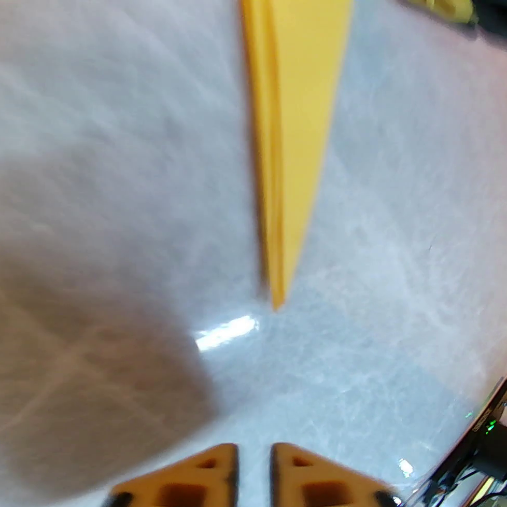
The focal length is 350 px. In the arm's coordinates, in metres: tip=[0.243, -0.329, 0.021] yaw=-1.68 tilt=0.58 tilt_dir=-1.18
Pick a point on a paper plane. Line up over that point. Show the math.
Paper plane: pixel (296, 129)
Going straight down, the gripper lands at: (205, 418)
Gap right in the image ≈ 0.030 m
Gap up in the image ≈ 0.088 m
Image right, in the arm's axes = (cos(yaw), sin(yaw)) = (cos(-1.68), sin(-1.68)) = (-0.109, -0.994)
Image up, in the arm's axes = (-sin(yaw), cos(yaw)) = (0.994, -0.109)
Move = gap right × image right + gap up × image up = 0.030 × (-0.109, -0.994) + 0.088 × (0.994, -0.109) = (0.084, -0.039) m
New position = tip + move = (0.243, -0.329) + (0.084, -0.039) = (0.327, -0.368) m
Distance to move = √(0.084² + (-0.039)²) = 0.093 m
Lined up to begin with (within 0.02 m)? 0.093 ≥ 0.02, so no
